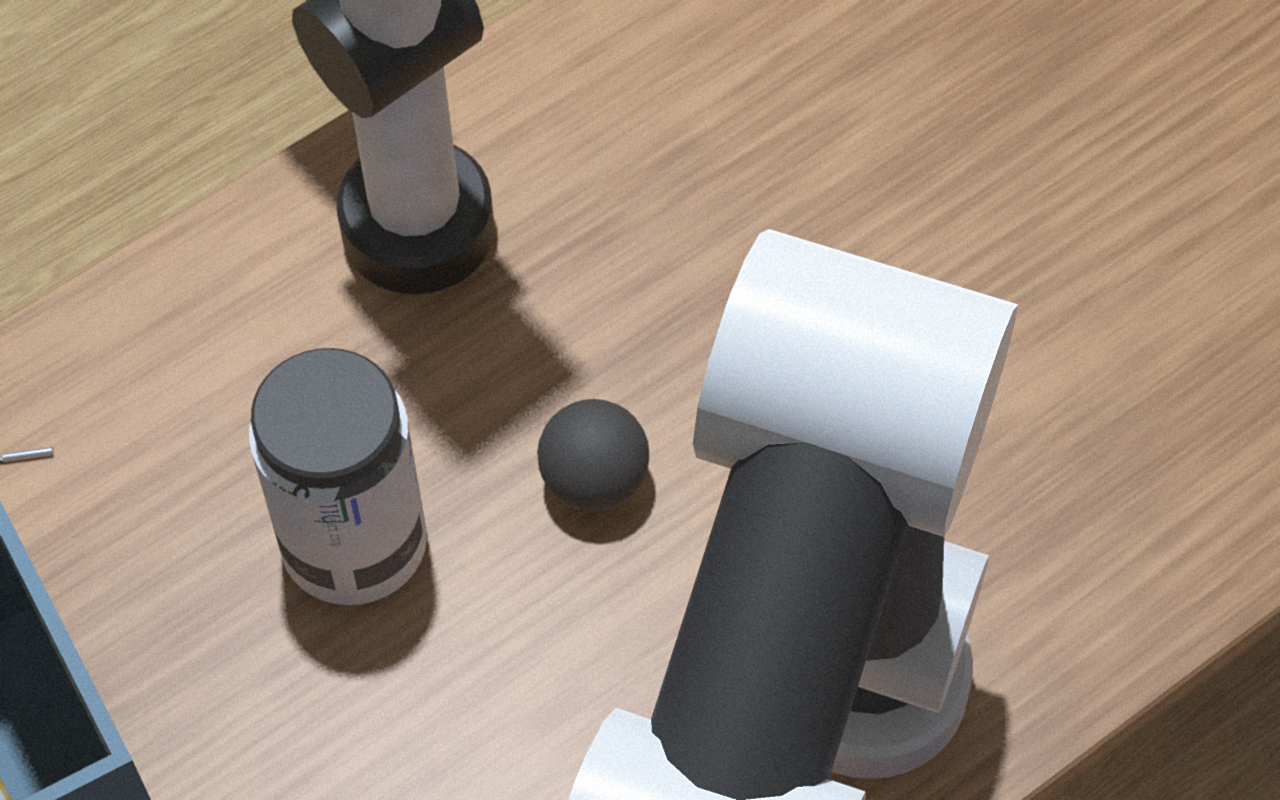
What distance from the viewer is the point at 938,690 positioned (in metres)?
1.26

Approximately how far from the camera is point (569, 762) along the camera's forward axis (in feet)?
4.46

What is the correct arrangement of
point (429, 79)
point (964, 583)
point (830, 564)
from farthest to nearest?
point (429, 79) > point (964, 583) > point (830, 564)

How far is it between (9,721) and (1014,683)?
19.44 inches

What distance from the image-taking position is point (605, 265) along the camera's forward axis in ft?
4.90

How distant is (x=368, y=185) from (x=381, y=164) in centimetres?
3.5

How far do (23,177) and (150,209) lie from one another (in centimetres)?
11.6

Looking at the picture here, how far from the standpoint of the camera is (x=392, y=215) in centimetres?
144.8

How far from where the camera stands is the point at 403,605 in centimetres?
140.0

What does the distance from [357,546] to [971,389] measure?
0.56 m

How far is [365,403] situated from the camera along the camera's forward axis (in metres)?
1.29

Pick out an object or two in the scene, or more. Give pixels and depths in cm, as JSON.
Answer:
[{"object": "ball", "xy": [593, 455], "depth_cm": 137.9}]

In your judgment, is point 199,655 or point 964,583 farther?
point 199,655

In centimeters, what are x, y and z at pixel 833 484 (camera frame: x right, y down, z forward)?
(5.9, 2.6, 84.7)

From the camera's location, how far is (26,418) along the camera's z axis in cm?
145.2

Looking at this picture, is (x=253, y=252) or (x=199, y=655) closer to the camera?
(x=199, y=655)

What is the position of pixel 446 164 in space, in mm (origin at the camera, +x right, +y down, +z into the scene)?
(-99, -120, 1425)

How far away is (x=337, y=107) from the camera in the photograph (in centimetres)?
240.7
